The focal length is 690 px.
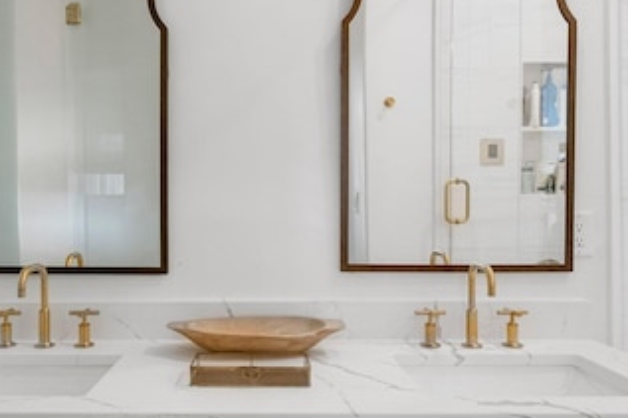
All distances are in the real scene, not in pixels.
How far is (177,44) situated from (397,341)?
38.3 inches

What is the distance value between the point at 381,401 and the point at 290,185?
72 centimetres

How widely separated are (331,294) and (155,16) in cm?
87

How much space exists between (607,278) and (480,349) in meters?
0.44

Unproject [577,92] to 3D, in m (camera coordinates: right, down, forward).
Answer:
(0.69, -0.31, 1.89)

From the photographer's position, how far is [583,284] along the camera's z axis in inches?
75.0

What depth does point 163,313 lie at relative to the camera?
1.79 metres

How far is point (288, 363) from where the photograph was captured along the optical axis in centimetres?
143

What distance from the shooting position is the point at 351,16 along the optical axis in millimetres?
1800

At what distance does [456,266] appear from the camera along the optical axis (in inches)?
72.5

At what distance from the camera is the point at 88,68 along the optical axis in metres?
1.76

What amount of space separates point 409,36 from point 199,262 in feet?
2.65

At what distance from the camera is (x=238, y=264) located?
1828mm

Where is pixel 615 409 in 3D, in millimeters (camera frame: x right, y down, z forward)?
(523, 350, 1258)

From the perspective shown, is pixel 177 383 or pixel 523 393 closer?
pixel 177 383

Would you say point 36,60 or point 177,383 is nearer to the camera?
point 177,383

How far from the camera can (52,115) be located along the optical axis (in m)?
1.74

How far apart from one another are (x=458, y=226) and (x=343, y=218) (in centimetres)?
30

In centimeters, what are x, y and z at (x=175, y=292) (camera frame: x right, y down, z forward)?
(-37, 22, 181)

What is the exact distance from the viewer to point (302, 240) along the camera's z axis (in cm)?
184
